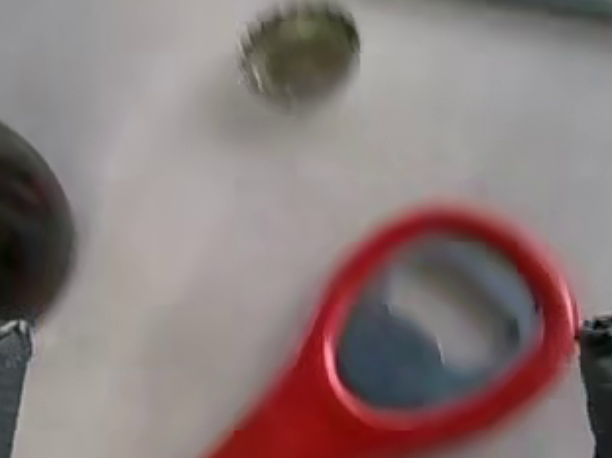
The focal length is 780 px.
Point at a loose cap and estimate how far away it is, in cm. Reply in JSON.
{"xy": [298, 48], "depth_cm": 18.9}
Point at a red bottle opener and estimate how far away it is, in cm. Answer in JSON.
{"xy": [370, 382], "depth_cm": 15.0}
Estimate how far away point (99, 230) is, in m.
0.18
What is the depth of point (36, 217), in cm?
17.3
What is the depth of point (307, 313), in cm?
16.0
